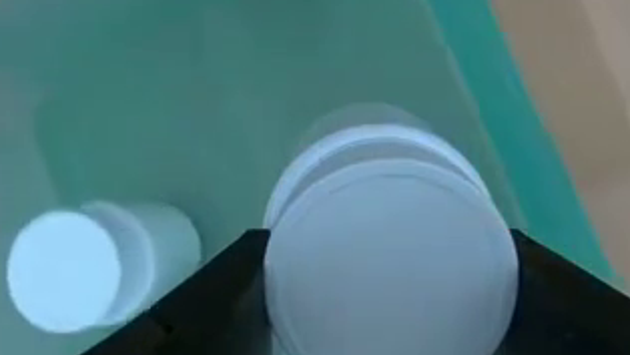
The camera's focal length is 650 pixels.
1. What distance separates the point at column 380, row 139 from the point at column 285, row 157 (mm)? No need to be exact.
Around 157 millimeters, point to point.
2. From the camera, how far is the point at column 285, row 157 (mm)? No need to be exact.
I'd say 257 millimeters.
3. From the camera's point of view, is the point at column 17, row 47 or the point at column 316, row 293 farther away?
I'd go with the point at column 17, row 47.
4. How far from the camera would you say the point at column 580, row 231 is (mm)? No need to be exact.
I'd estimate 239 millimeters.
5. The point at column 590, row 75 or the point at column 342, row 181, farther from camera?
That's the point at column 590, row 75.
